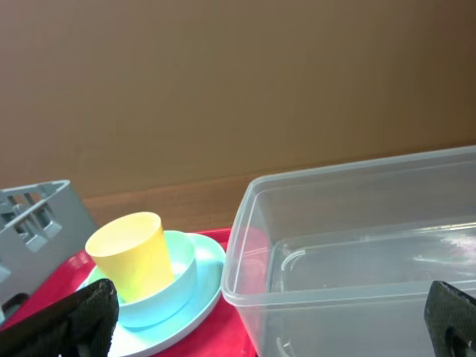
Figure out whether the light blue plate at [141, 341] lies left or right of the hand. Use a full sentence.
The light blue plate at [141, 341] is positioned to the gripper's left.
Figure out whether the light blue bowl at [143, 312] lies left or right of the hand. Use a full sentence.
The light blue bowl at [143, 312] is positioned to the gripper's left.
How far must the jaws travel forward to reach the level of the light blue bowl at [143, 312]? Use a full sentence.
The remaining forward travel before the fingers are even with the light blue bowl at [143, 312] is 15.7 cm.
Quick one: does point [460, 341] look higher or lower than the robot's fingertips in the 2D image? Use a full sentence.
Point [460, 341] is lower in the 2D image.
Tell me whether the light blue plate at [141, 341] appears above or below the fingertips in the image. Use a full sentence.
The light blue plate at [141, 341] appears below the fingertips in the image.
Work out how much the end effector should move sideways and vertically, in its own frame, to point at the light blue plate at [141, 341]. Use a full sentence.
In the gripper's frame, pointing the fingers straight at the light blue plate at [141, 341] calls for a shift of 12.9 cm left and 20.5 cm down.
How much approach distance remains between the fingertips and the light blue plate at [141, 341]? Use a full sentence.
The forward distance from the fingertips along the approach axis to the light blue plate at [141, 341] is 14.5 cm.
